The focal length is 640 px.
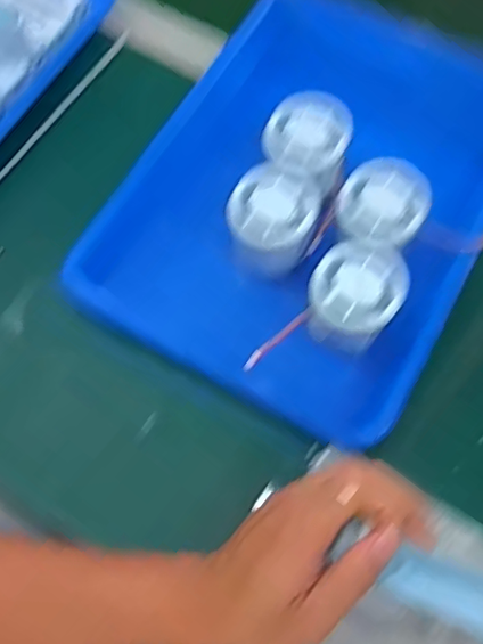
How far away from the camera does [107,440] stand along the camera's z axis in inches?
17.24

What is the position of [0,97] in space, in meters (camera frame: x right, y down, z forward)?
(-0.190, -0.177, 0.515)

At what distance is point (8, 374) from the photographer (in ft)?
1.503

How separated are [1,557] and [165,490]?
4.30 inches

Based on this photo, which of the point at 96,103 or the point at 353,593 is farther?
the point at 96,103

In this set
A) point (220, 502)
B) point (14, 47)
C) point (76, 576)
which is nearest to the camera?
point (76, 576)

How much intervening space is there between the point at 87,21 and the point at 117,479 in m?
0.376

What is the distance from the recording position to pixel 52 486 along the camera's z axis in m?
0.440

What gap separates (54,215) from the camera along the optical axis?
20.23 inches

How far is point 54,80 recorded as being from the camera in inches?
21.01

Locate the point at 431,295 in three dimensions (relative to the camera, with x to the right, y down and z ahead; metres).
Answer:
(0.134, -0.018, 0.445)

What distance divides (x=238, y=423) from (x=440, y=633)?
178 millimetres

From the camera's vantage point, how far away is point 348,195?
434mm

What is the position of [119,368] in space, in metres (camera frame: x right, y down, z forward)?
(-0.084, 0.032, 0.442)

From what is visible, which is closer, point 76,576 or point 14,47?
point 76,576

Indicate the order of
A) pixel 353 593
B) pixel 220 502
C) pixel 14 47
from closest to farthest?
pixel 353 593, pixel 220 502, pixel 14 47

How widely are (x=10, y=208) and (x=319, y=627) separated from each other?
383mm

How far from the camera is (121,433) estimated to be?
0.438m

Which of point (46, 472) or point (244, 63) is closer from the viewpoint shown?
point (46, 472)

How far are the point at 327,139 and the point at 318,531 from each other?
26.5cm

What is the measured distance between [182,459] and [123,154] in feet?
0.865

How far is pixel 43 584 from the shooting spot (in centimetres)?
36.0

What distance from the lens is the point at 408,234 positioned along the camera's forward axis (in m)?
0.421
